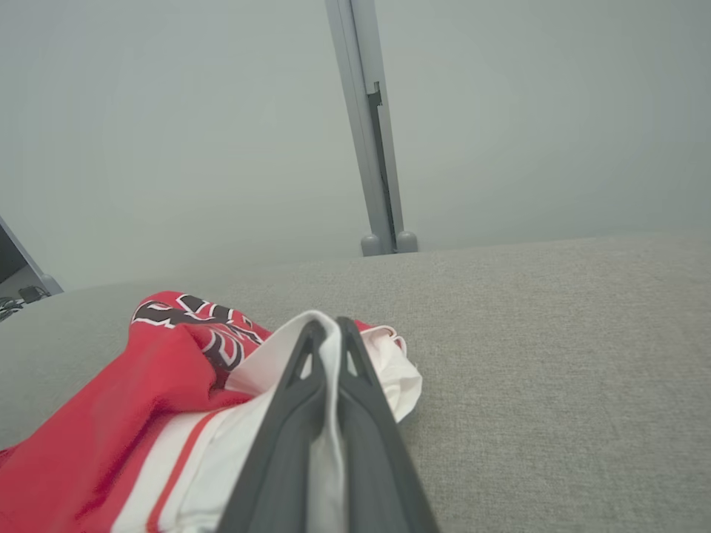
The spot at (658, 138) closer than the spot at (531, 463)?
Answer: No.
The spot at (663, 109): how much farther than the spot at (20, 325)?
Answer: I'd say 9.3 cm.
Find the distance between the spot at (421, 93) and the camera.
Answer: 60.0 cm, roughly.
